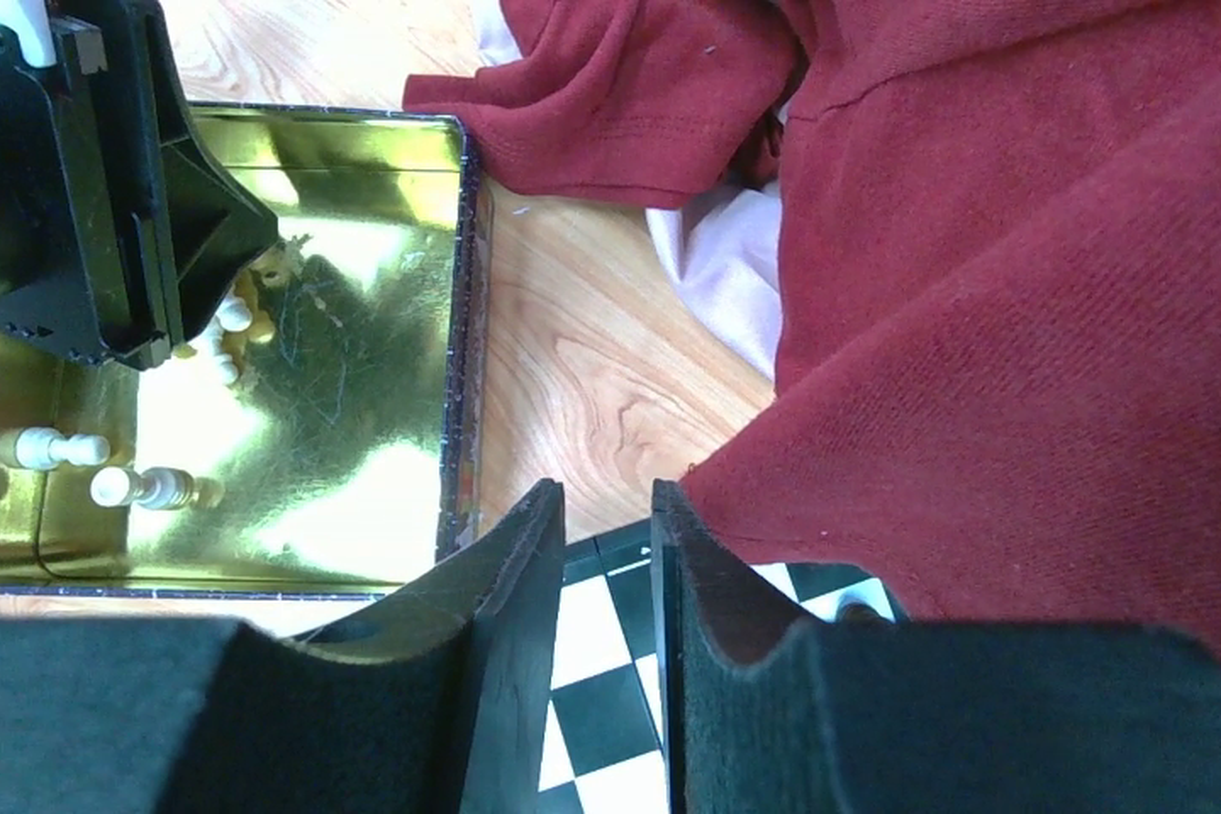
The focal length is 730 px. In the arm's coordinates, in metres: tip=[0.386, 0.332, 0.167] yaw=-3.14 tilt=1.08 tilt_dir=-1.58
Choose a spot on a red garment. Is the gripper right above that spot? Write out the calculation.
Red garment: pixel (964, 199)
Where the gripper would land: (613, 528)
Offset right in the picture: about 0.065 m
Offset up in the picture: about 0.052 m
Picture right, in the arm's axes = (cos(yaw), sin(yaw)) = (cos(-3.14), sin(-3.14)) = (-1.000, -0.002)
Picture up, in the arm's axes = (-sin(yaw), cos(yaw)) = (0.002, -1.000)
Move = offset right * picture right + offset up * picture up = 0.065 * (-1.000, -0.002) + 0.052 * (0.002, -1.000) = (-0.065, -0.052) m
Target = tip + move = (0.386, 0.332) + (-0.065, -0.052) = (0.321, 0.280) m
Length of the move = sqrt((-0.065)^2 + (-0.052)^2) = 0.083 m
Lined up (within 0.02 m)? 0.083 >= 0.02, so no
